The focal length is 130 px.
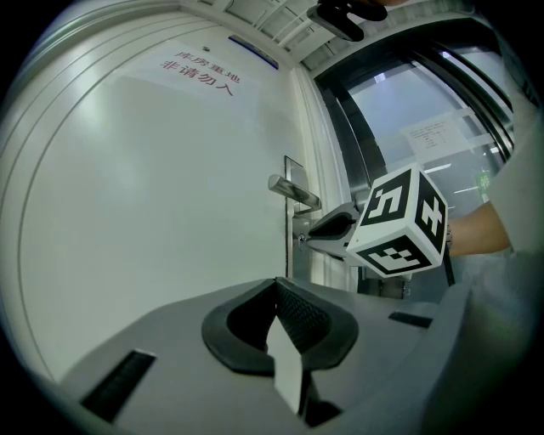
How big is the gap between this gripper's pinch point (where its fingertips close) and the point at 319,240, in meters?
0.116

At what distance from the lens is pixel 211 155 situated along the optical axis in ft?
0.581

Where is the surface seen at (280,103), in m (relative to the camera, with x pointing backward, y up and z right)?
(-0.339, 0.373, 0.027)

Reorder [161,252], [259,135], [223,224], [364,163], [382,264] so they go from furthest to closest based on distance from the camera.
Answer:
[364,163] > [259,135] > [223,224] > [161,252] > [382,264]

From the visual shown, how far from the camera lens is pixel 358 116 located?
2.000 feet

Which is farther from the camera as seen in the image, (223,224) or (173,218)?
(223,224)

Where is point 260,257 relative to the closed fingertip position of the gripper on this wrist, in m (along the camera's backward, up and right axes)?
(-0.094, -0.014, -0.028)

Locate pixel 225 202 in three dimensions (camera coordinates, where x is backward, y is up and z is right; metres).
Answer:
(-0.182, 0.021, -0.069)

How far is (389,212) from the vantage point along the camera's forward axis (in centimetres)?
8.1

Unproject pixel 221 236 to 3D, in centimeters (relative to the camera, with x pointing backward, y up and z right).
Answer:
(-17.0, -2.8, -7.1)

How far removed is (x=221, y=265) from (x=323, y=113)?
2.150 feet

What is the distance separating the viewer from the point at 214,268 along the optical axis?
0.155m

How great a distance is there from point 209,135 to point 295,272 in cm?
29.3

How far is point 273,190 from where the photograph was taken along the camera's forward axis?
0.172 meters

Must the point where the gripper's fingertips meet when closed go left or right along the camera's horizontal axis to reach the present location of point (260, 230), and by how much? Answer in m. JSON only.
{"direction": "left", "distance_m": 0.028}

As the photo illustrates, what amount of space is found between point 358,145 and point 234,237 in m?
0.788

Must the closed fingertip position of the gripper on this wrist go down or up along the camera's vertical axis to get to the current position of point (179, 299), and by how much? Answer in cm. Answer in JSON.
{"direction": "down", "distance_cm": 4.6}

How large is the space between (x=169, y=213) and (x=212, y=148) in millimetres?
120

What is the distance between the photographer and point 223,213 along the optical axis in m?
0.178

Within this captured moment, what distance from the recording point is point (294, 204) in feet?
0.873

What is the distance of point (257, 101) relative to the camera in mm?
267

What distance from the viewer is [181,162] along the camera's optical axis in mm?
147

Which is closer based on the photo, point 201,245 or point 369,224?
point 369,224

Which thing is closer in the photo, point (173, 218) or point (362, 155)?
point (173, 218)

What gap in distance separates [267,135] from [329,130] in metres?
0.315

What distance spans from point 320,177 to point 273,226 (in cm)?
19.7

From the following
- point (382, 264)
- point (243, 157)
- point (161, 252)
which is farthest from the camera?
point (243, 157)
